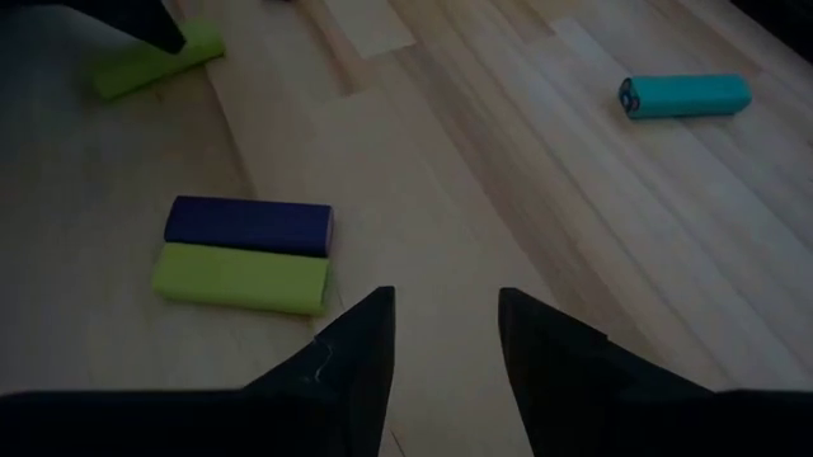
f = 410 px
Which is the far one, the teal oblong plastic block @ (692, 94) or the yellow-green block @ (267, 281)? The teal oblong plastic block.
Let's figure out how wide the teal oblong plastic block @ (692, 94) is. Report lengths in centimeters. Around 2.6 centimetres.
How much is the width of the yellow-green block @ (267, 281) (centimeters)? Around 2.5 centimetres.
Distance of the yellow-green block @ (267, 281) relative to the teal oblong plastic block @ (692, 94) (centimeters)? Around 26.9 centimetres.
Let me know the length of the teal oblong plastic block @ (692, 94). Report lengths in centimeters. Around 8.0 centimetres.
